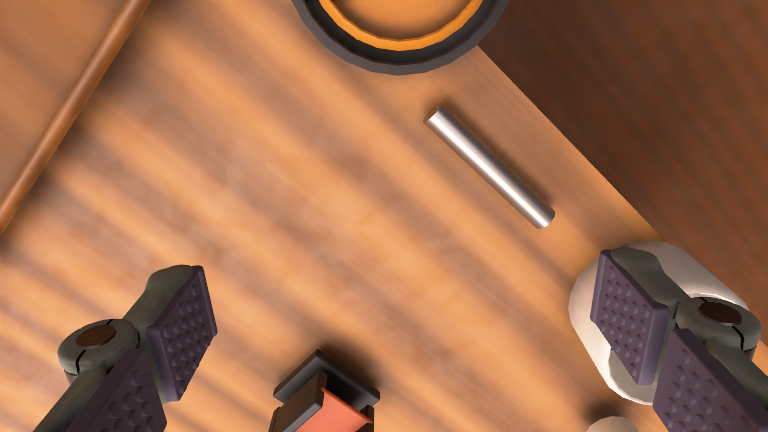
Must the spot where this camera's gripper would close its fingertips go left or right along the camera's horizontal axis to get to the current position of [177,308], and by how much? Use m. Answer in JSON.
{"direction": "left", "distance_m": 0.054}

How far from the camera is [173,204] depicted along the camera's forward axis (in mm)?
316

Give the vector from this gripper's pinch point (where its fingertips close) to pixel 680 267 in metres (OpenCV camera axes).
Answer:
(0.172, 0.010, 0.157)

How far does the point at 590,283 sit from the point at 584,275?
0.41 inches

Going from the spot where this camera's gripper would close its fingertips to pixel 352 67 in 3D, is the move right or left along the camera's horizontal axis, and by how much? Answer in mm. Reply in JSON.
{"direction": "left", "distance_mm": 23}

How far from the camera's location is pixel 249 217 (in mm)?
320

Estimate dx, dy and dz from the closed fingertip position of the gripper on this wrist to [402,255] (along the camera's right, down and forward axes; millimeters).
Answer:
(8, 6, 193)

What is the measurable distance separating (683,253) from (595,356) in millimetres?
89

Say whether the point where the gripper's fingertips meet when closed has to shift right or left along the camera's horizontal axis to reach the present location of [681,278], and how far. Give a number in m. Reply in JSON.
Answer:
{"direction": "right", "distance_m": 0.166}

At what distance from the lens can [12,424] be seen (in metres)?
0.39

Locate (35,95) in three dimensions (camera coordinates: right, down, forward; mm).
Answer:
(-184, -64, 262)

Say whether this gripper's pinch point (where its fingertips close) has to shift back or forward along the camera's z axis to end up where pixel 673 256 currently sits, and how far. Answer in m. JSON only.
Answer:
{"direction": "forward", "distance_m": 0.170}

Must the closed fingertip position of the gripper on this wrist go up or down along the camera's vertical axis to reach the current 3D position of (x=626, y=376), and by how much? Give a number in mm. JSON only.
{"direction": "down", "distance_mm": 88}

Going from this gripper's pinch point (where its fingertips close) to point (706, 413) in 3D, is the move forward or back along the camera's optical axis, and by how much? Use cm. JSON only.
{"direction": "back", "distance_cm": 4.7}

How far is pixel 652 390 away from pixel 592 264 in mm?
90

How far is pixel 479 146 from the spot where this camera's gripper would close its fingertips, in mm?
168

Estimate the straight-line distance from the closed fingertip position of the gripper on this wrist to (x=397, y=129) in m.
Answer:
0.17

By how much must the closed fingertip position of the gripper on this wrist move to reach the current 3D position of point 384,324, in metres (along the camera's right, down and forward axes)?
(-0.004, 0.057, 0.216)

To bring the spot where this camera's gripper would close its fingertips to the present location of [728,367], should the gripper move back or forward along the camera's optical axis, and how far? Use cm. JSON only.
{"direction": "back", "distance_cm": 4.8}

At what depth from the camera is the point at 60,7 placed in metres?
0.24
